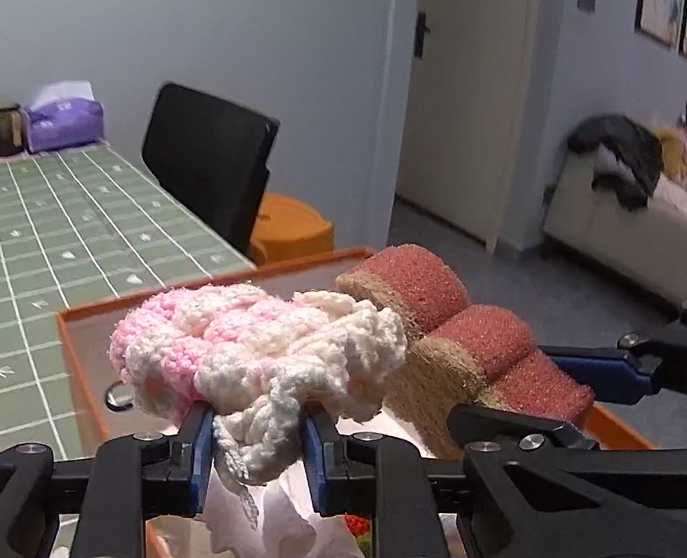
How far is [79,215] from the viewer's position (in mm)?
640

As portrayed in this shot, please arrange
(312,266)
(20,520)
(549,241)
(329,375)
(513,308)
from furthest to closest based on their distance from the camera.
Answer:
(549,241) → (513,308) → (312,266) → (329,375) → (20,520)

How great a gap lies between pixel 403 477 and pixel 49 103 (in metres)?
1.04

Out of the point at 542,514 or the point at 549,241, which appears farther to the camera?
the point at 549,241

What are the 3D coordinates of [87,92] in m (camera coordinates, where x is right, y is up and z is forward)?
(-0.494, 0.375, 0.936)

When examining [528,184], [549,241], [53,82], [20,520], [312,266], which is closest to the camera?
[20,520]

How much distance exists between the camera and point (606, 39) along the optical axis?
2.24m

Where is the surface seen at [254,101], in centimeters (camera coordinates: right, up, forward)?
(-20.3, 42.5, 123.2)

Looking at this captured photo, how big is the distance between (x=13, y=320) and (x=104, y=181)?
39.5cm

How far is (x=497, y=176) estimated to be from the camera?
8.069ft

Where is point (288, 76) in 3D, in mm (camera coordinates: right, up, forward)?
(-125, 498, 1257)

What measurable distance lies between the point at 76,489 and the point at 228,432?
0.180ft

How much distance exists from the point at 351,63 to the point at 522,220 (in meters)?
1.37

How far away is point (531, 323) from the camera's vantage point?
2.03 meters

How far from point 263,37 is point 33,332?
977mm

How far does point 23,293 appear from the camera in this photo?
46.5 cm

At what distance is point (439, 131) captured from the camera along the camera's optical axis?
268.0 cm

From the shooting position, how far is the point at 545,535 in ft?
0.22

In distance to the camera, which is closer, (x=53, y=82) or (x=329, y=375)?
(x=329, y=375)

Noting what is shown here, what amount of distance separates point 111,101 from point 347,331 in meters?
1.05

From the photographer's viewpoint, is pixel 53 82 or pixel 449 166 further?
pixel 449 166

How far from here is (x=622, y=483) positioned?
10.4 centimetres

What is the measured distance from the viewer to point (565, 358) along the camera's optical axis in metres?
0.18
